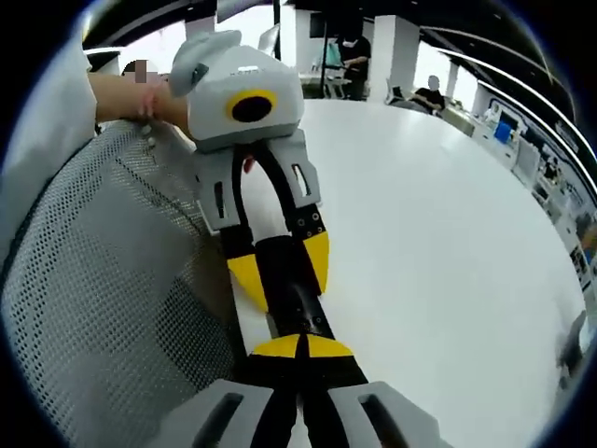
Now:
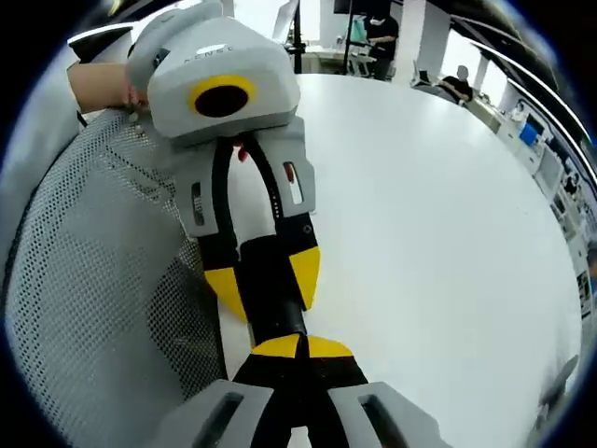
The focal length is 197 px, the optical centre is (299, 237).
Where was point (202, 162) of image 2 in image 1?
[224, 165]
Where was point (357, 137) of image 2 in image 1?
[343, 152]
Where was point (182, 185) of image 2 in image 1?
[205, 184]
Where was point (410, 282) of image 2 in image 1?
[408, 266]
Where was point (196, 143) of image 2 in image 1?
[217, 146]
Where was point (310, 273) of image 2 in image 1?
[322, 256]
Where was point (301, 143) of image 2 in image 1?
[304, 149]
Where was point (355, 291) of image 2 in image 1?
[360, 277]
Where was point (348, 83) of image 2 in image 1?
[328, 105]
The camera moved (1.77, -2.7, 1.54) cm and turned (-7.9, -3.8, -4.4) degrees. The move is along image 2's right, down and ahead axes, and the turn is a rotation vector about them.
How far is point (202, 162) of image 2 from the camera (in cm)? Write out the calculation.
Match in image 1: (224, 165)
Lens distortion: too large to triangulate
Depth by eye ≈ 10.4 cm
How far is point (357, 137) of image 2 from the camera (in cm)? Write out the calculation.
Match in image 1: (343, 152)
Lens distortion: too large to triangulate
Depth by eye ≈ 27.4 cm
